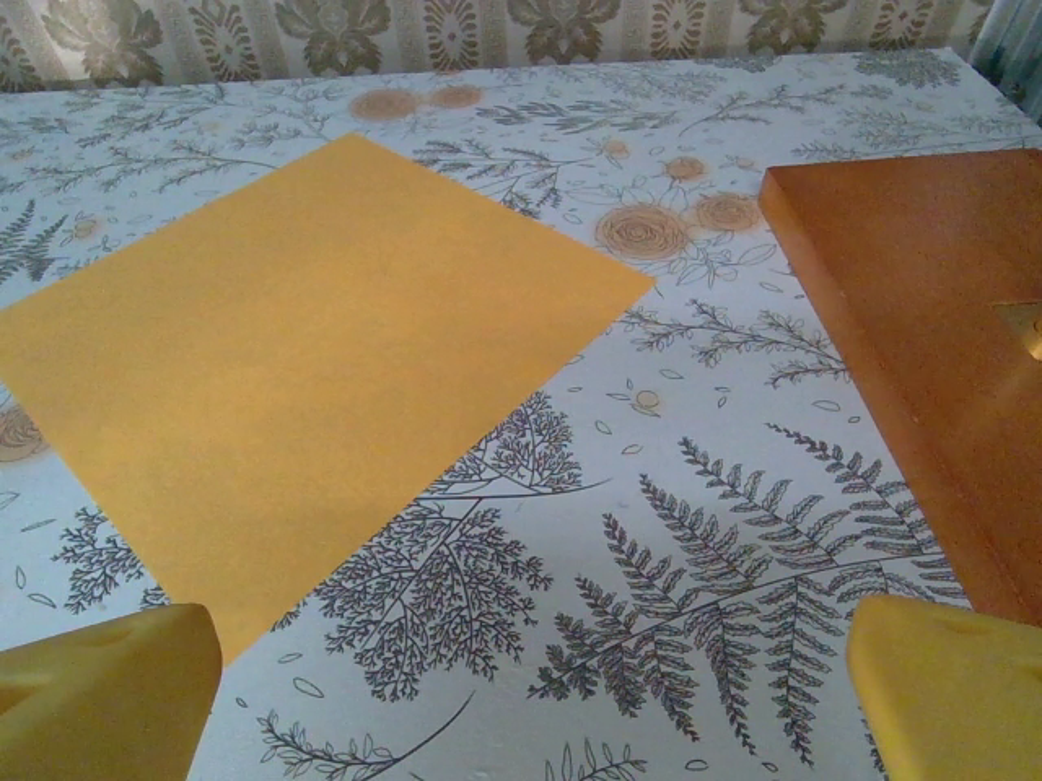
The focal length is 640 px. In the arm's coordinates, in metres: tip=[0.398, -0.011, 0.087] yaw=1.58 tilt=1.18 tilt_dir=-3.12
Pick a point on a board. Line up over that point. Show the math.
Board: at (928, 326)
Where the gripper would land: (544, 754)
Offset right in the picture: about 0.136 m
Offset up in the picture: about 0.124 m
Picture right, in the arm's axes = (cos(yaw), sin(yaw)) = (cos(1.58), sin(1.58)) = (-0.009, 1.000)
Picture up, in the arm's axes = (-sin(yaw), cos(yaw)) = (-1.000, -0.009)
Move = offset right * picture right + offset up * picture up = 0.136 * (-0.009, 1.000) + 0.124 * (-1.000, -0.009) = (-0.125, 0.135) m
New position = tip + move = (0.398, -0.011) + (-0.125, 0.135) = (0.273, 0.124) m
Length of the move = sqrt((-0.125)^2 + 0.135^2) = 0.184 m
Lined up before moving (within 0.02 m)? 0.184 >= 0.02, so no
